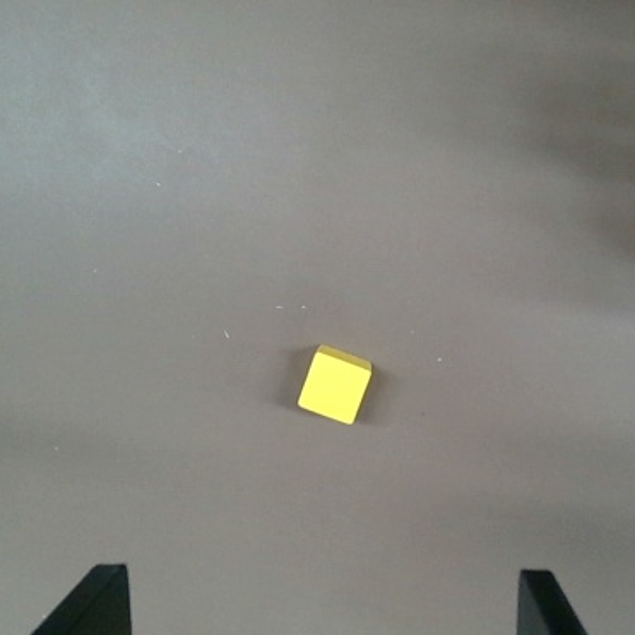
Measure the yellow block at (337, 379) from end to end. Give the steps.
Actual size: about 5.5 cm
Endpoints: (325, 415), (346, 353)
Size in pixels = sqrt((346 - 325)^2 + (415 - 353)^2) = 65 px
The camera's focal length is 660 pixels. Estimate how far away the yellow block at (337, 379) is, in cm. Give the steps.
Distance from the camera = focal length * actual size / size in pixels = 660 * 5.5 / 65 = 55.8 cm
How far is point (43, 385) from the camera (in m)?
0.60
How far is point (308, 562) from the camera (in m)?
0.63
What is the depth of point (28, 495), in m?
0.62
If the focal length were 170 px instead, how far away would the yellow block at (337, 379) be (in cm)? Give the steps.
Distance from the camera = focal length * actual size / size in pixels = 170 * 5.5 / 65 = 14.4 cm
